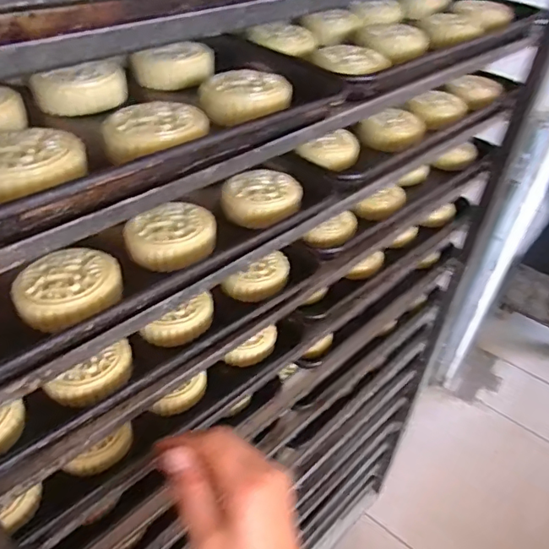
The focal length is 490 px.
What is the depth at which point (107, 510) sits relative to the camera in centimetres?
50.6

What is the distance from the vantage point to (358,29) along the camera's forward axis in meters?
0.548

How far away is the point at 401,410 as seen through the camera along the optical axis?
1.083 metres

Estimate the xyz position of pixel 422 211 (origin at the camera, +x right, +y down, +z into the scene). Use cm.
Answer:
(18.9, -8.0, 62.7)

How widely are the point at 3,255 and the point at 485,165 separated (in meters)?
0.634

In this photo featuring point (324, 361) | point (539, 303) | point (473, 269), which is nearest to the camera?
point (324, 361)

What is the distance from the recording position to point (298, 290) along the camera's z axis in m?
0.502

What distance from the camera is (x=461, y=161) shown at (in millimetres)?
706

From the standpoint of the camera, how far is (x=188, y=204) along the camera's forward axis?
425mm

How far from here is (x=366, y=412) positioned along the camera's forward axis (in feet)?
3.062

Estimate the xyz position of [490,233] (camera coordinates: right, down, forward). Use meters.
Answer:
(0.577, -0.110, 1.318)

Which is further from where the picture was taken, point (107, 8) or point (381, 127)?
point (381, 127)

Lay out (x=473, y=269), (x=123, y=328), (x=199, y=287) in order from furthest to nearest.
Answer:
(x=473, y=269) → (x=199, y=287) → (x=123, y=328)

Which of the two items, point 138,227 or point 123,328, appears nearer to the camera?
point 123,328

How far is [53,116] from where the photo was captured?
390 millimetres

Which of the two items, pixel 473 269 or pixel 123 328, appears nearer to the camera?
pixel 123 328

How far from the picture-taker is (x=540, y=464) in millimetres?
1534

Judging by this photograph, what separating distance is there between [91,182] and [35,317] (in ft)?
0.386

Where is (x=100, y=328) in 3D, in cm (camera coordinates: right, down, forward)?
(-11.9, 3.7, 33.4)

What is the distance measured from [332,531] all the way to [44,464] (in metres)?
1.058

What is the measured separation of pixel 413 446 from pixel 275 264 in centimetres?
133.6

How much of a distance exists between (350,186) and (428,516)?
1338mm
